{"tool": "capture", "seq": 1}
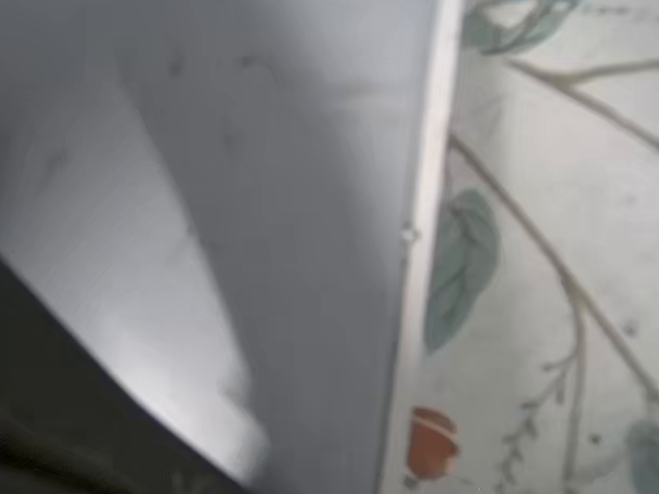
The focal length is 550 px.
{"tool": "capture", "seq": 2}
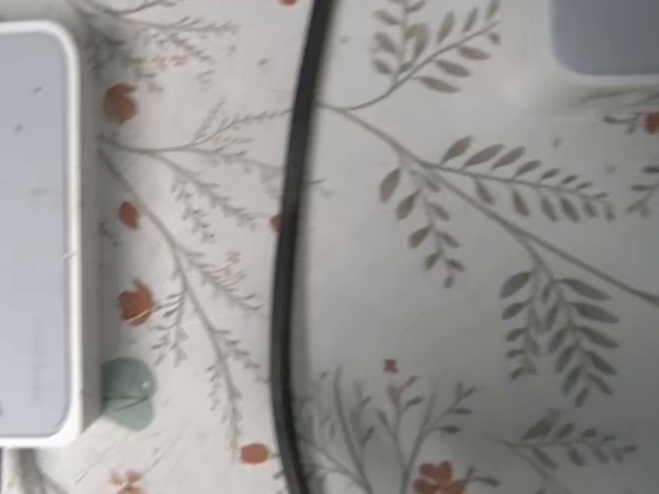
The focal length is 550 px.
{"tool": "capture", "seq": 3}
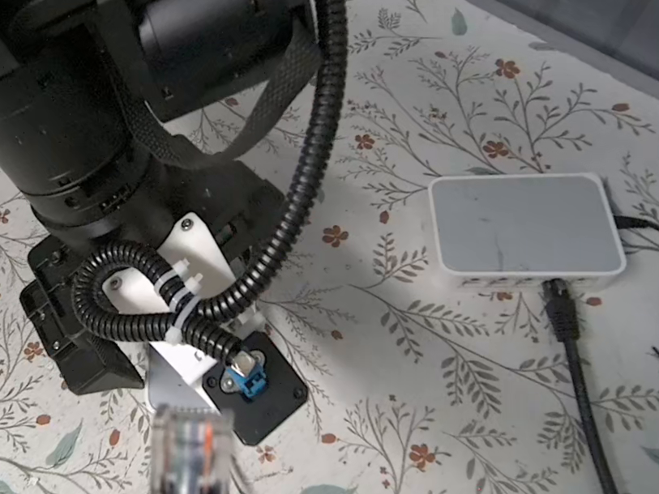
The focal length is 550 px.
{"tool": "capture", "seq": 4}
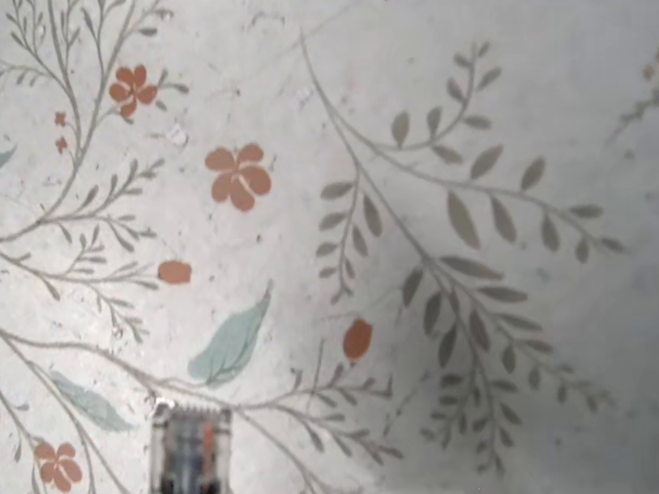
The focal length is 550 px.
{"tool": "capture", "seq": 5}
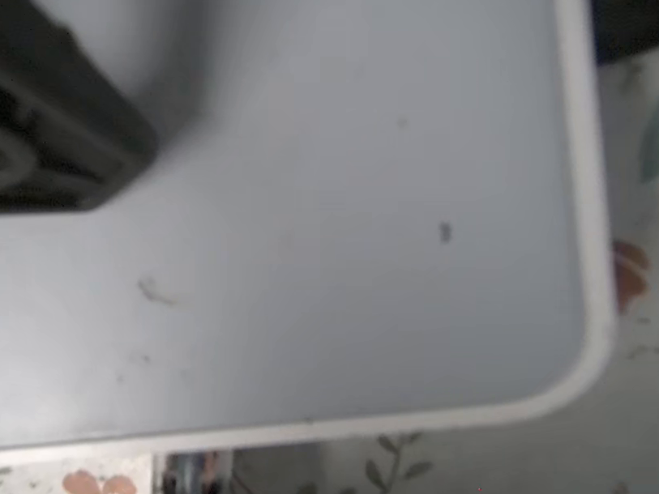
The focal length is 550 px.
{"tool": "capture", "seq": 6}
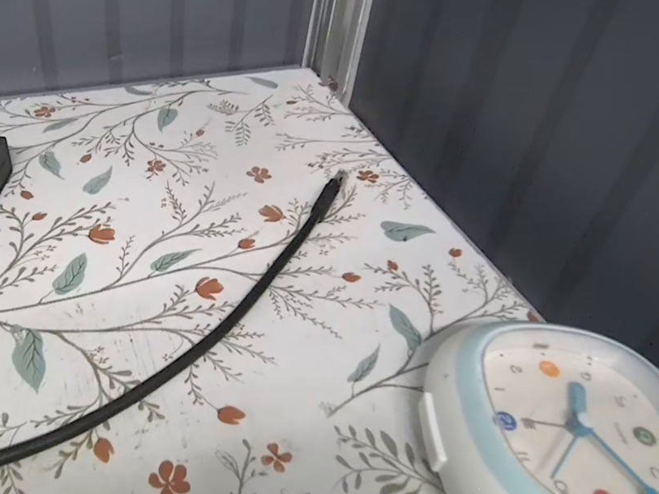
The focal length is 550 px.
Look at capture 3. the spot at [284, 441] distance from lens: 32 cm
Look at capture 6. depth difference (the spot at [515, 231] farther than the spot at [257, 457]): 16 cm
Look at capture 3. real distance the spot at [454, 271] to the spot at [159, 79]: 24 cm
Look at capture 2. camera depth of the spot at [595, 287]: 17 cm
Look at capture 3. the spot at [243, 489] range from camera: 31 cm
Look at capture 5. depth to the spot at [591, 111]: 7 cm
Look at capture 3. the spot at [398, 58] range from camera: 48 cm
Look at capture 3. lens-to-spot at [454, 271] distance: 36 cm
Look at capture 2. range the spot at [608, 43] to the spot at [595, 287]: 6 cm
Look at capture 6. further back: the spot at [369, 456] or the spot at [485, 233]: the spot at [485, 233]
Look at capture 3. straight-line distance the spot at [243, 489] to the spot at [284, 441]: 4 cm
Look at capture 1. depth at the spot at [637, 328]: 9 cm
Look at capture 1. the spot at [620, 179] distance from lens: 9 cm
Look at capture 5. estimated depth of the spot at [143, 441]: 7 cm
